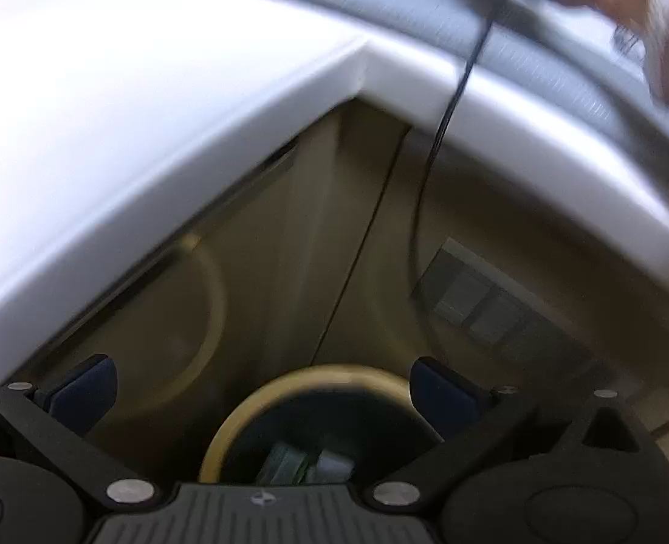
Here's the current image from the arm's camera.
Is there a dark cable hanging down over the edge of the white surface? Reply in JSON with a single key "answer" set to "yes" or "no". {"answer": "yes"}
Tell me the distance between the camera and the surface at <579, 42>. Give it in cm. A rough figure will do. 37 centimetres
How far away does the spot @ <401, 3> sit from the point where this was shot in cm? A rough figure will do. 26 centimetres
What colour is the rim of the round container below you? Yellowish tan
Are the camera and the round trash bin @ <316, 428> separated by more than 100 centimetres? No
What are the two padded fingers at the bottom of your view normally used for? They are used for gripping and holding objects.
